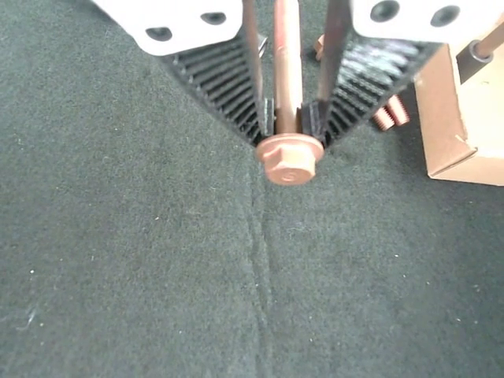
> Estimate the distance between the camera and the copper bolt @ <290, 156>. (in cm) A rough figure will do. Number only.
12
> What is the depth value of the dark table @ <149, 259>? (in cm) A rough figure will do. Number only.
19
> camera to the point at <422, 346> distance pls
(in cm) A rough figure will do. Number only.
23
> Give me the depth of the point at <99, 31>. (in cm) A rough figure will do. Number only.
21
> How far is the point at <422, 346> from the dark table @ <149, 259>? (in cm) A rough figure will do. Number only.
18
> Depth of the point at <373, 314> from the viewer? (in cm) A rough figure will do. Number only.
22
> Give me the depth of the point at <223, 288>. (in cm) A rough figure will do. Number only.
20
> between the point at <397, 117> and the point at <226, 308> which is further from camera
point at <397, 117>
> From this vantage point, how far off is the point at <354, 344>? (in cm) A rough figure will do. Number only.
22
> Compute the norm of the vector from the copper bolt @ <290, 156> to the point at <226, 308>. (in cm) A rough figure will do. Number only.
12
